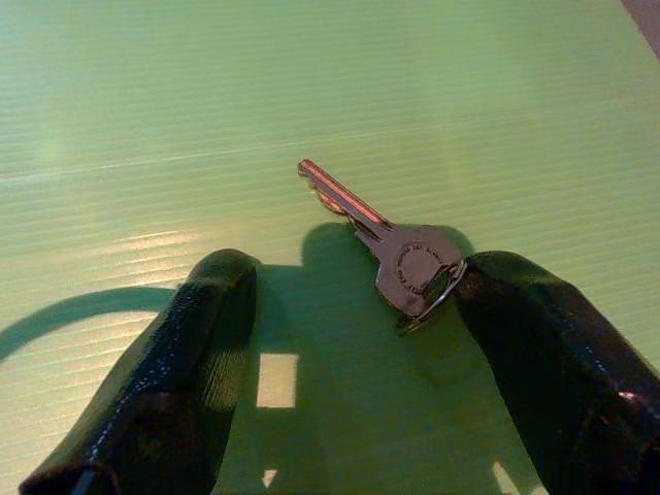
**Judge whether the spot at (243, 138) lies more than 23cm away from the camera. Answer yes or no.**
no

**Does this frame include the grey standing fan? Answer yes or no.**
no

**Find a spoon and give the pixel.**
I don't see any spoon in this image.

**What's the camera's distance to the single silver key?**
10.5cm

